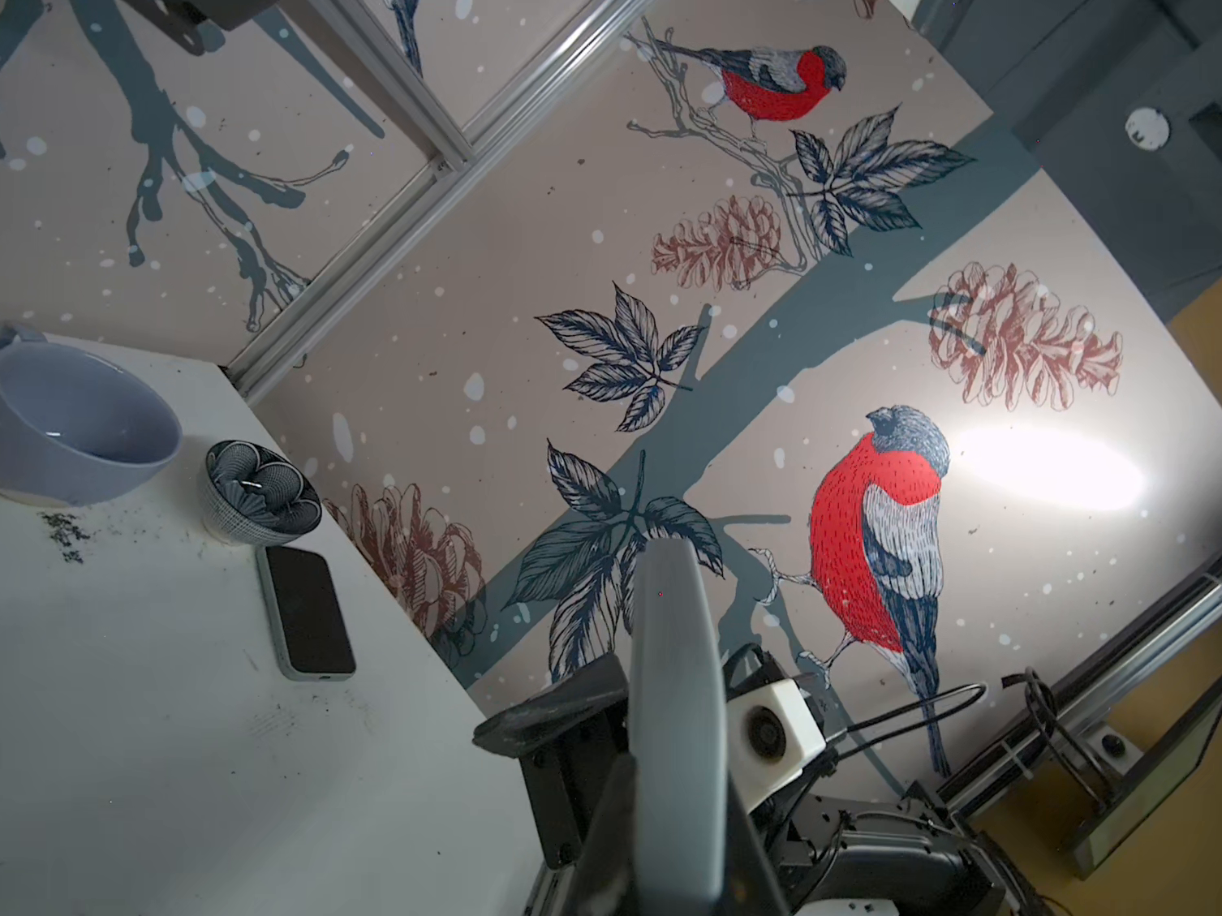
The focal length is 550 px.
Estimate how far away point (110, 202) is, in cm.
50.3
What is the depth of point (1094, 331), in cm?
66.5
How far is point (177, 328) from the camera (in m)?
0.65
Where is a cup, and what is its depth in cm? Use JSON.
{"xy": [93, 424], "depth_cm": 45.3}
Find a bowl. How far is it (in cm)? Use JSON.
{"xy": [272, 492], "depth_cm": 58.7}
